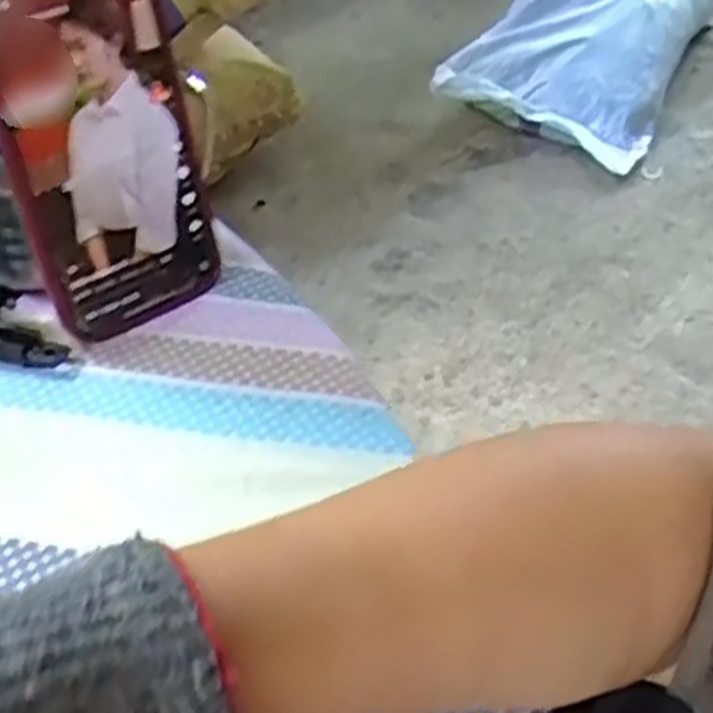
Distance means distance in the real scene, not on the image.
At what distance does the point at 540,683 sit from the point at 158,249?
23.6cm

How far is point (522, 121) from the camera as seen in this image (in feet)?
7.26

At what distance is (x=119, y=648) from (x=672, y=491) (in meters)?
0.17

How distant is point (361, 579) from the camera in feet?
0.82

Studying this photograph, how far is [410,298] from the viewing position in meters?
1.76

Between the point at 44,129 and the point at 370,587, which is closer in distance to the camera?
the point at 370,587

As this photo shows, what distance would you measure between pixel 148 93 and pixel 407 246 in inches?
57.74

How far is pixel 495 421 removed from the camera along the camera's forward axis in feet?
5.13

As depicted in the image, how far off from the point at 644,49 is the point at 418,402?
1.19m

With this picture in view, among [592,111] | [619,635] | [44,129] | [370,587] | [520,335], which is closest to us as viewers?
[370,587]

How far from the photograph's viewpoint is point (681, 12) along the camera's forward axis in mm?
2424

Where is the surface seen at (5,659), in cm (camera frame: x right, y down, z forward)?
(-6.6, 5.7, 18.8)

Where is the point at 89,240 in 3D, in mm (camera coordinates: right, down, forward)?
(-107, -47, 399)

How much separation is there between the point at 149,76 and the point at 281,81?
157.6 cm

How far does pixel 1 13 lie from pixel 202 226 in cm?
12.1

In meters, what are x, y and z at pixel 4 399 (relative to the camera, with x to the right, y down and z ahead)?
(-0.137, 0.017, 0.387)

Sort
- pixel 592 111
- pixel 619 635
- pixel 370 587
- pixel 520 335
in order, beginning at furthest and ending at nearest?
1. pixel 592 111
2. pixel 520 335
3. pixel 619 635
4. pixel 370 587

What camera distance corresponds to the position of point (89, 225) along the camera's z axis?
39.7cm

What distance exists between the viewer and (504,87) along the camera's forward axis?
7.272ft

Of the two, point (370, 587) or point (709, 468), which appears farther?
point (709, 468)

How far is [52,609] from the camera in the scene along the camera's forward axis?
201 mm

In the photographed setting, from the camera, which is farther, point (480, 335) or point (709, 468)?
point (480, 335)

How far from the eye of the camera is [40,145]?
37.3 centimetres
